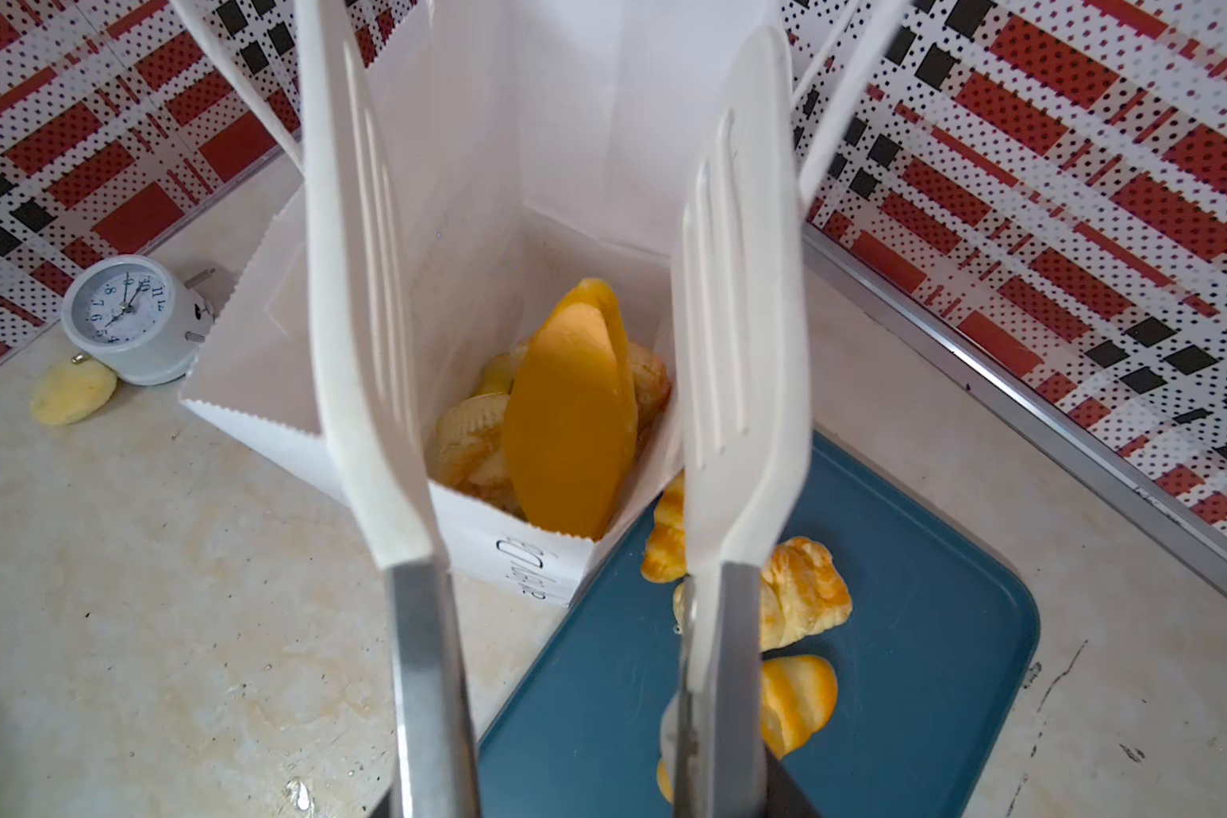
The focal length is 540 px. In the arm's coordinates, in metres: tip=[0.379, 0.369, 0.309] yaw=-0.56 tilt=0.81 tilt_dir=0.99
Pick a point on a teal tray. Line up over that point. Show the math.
Teal tray: at (931, 653)
Going straight down, the gripper lands at: (570, 698)
Error right in the image ≈ 0.252 m
Error up in the image ≈ 0.026 m
Image right, in the arm's axes = (cos(yaw), sin(yaw)) = (cos(-0.56), sin(-0.56)) = (0.847, -0.531)
Image up, in the arm's axes = (-sin(yaw), cos(yaw)) = (0.531, 0.847)
Move = error right × image right + error up × image up = 0.252 × (0.847, -0.531) + 0.026 × (0.531, 0.847) = (0.227, -0.112) m
Goal = tip + move = (0.379, 0.369) + (0.227, -0.112) = (0.606, 0.257) m
Distance to move = √(0.227² + (-0.112)²) = 0.253 m
Lined up to begin with (within 0.02 m)? 0.253 ≥ 0.02, so no
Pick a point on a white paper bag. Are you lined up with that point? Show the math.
White paper bag: at (523, 81)
Going straight down, the gripper lands at: (570, 698)
Error right in the image ≈ -0.025 m
Error up in the image ≈ 0.260 m
Image right, in the arm's axes = (cos(yaw), sin(yaw)) = (cos(-0.56), sin(-0.56)) = (0.847, -0.531)
Image up, in the arm's axes = (-sin(yaw), cos(yaw)) = (0.531, 0.847)
Move = error right × image right + error up × image up = -0.025 × (0.847, -0.531) + 0.260 × (0.531, 0.847) = (0.117, 0.233) m
Goal = tip + move = (0.379, 0.369) + (0.117, 0.233) = (0.496, 0.602) m
Distance to move = √(0.117² + 0.233²) = 0.261 m
Lined up (within 0.02 m)? 0.261 ≥ 0.02, so no
